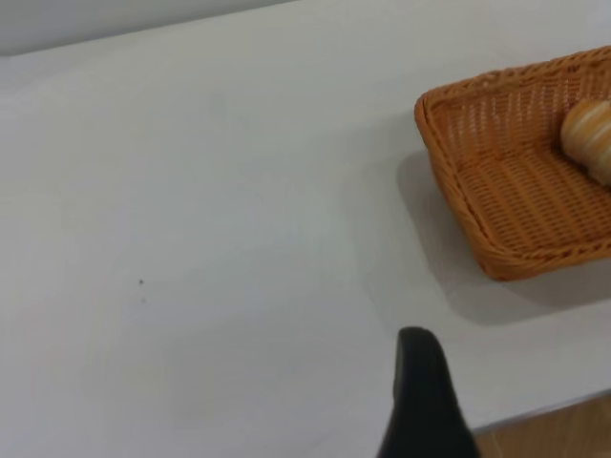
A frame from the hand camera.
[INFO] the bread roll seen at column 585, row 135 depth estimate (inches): 22
